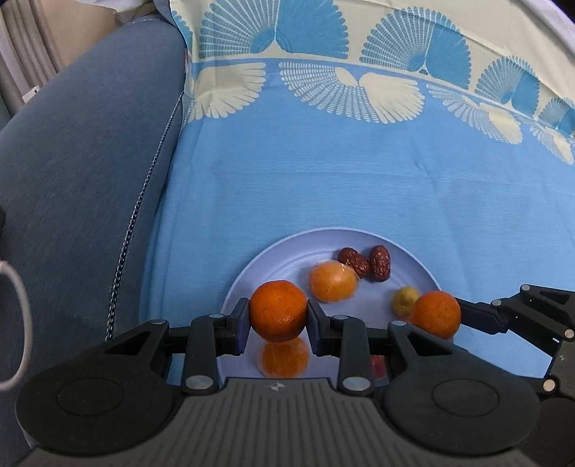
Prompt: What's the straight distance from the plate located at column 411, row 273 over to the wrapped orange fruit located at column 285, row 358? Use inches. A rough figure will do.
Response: 6 inches.

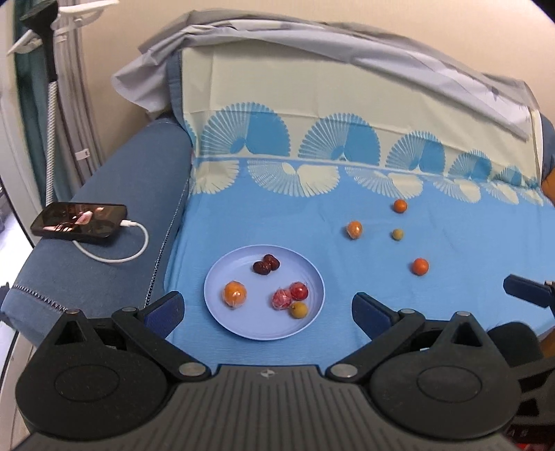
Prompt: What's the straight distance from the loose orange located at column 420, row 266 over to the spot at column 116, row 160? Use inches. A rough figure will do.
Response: 27 inches.

